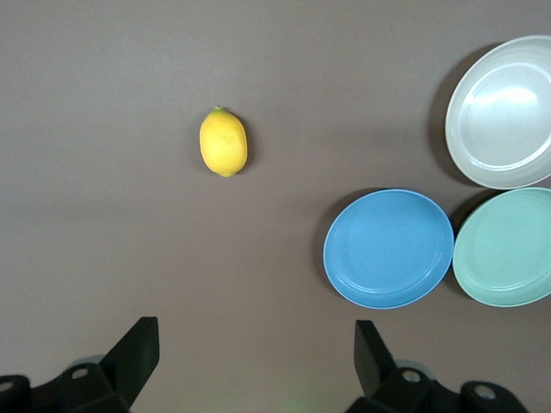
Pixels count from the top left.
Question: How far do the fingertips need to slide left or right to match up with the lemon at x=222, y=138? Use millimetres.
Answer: left 61

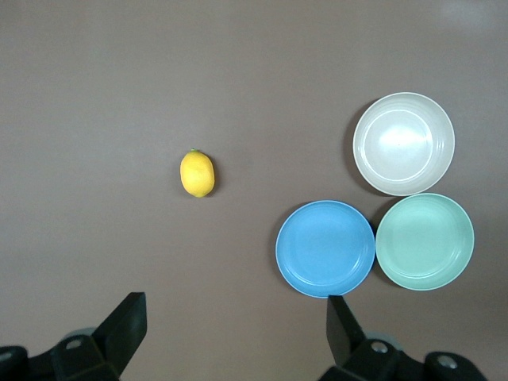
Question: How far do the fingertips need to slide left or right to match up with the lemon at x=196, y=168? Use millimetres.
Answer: left 99

